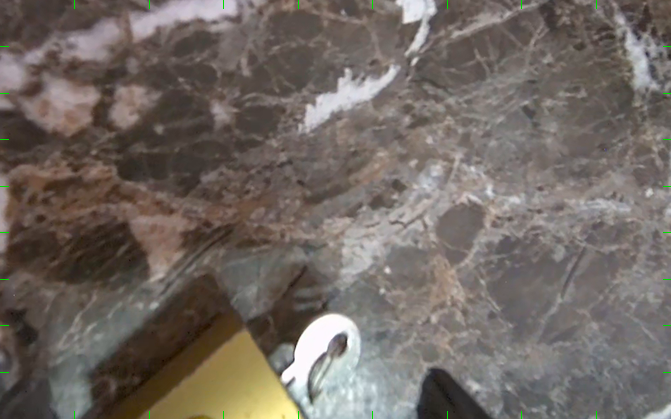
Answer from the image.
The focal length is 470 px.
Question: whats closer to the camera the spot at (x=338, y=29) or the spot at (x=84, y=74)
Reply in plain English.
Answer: Depth-wise, of the spot at (x=338, y=29) and the spot at (x=84, y=74), the nearer is the spot at (x=84, y=74).

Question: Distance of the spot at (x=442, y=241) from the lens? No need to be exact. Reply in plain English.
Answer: The spot at (x=442, y=241) appears at a camera distance of 14 centimetres.

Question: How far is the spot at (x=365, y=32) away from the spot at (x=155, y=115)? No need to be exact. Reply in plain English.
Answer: The straight-line distance between the spot at (x=365, y=32) and the spot at (x=155, y=115) is 6 centimetres.

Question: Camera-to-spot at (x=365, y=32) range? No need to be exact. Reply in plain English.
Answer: From the lens, the spot at (x=365, y=32) is about 12 centimetres away.

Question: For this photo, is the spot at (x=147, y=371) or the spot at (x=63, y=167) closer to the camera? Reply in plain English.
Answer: In the depth comparison of the spot at (x=147, y=371) and the spot at (x=63, y=167), the closer one is the spot at (x=63, y=167).

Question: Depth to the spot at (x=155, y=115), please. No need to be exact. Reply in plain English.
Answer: The camera sees the spot at (x=155, y=115) at a depth of 10 centimetres.

